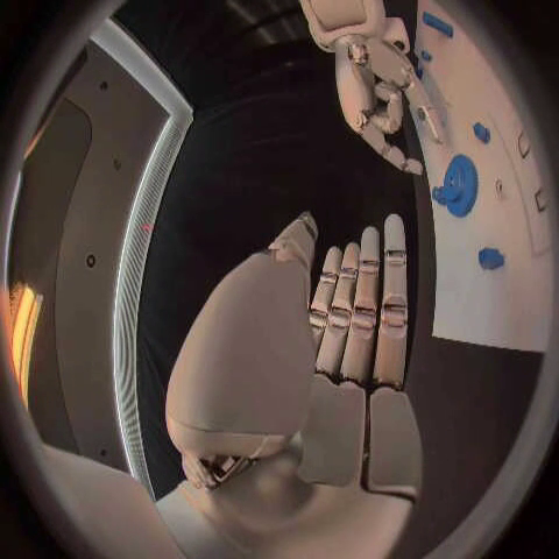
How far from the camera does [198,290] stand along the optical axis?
0.701m

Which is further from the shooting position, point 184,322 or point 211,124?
point 211,124

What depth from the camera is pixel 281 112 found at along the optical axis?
0.771 meters

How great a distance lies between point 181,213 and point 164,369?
792 millimetres

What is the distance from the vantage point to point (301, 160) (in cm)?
65.0

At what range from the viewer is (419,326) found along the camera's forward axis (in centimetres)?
21.5

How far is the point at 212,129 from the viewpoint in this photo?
3.326 feet

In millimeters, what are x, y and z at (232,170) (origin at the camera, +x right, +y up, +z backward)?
(-282, 494, -793)

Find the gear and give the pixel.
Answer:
(457, 185)

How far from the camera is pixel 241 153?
2.627 ft

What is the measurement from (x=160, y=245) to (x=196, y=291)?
56.4cm

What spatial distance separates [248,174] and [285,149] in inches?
8.41

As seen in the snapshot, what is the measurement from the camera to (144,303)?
35.24 inches

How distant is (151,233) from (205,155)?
66.0 cm

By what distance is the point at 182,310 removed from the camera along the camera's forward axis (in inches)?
28.51

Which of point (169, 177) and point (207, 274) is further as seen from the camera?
point (169, 177)

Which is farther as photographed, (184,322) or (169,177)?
(169,177)

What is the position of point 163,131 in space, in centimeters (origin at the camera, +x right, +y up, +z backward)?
(-119.1, 119.6, -104.9)
